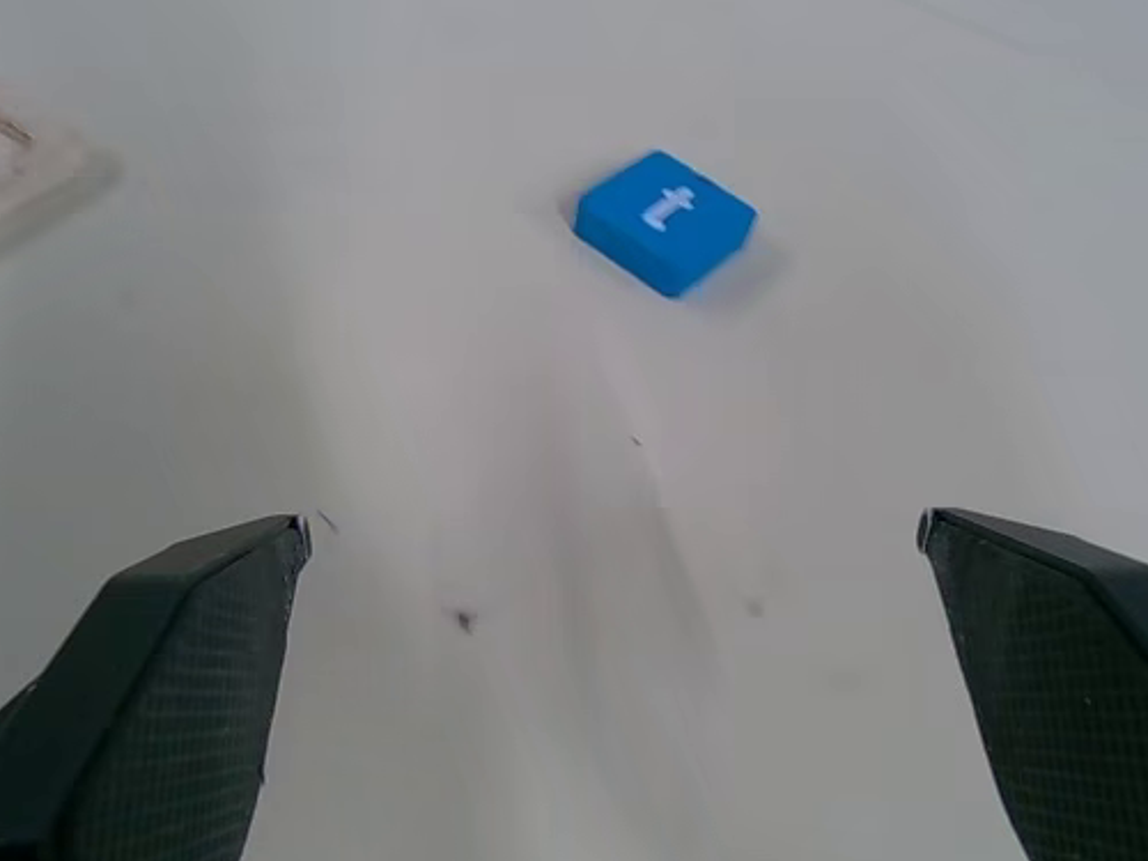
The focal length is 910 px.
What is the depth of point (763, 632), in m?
0.17
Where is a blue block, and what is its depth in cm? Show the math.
Pixel: (666, 223)
Endpoints: (605, 182), (721, 260)
Size in pixels = √((721 − 605)² + (260 − 182)²) = 140 px
Real size ≈ 3.6 cm
Depth = focal length × real size ÷ size in pixels = 910 × 3.6 ÷ 140 = 23.4 cm
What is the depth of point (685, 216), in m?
0.22
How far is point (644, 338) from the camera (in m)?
0.21
